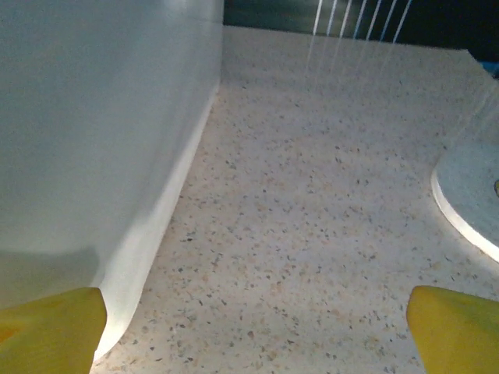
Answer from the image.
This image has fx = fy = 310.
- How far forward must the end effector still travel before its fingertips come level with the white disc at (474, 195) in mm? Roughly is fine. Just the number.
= 123
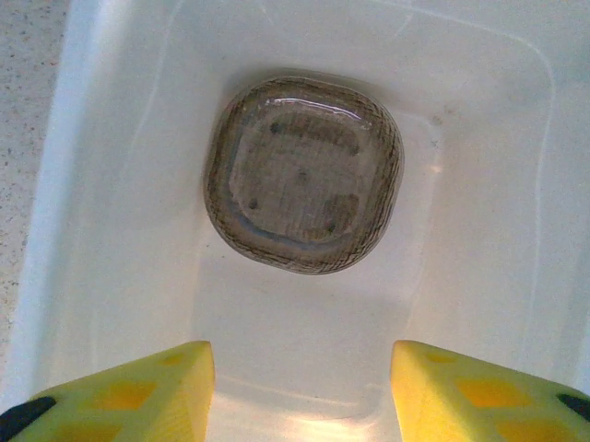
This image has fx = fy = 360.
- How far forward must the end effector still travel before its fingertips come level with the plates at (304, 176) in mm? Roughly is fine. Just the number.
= 213
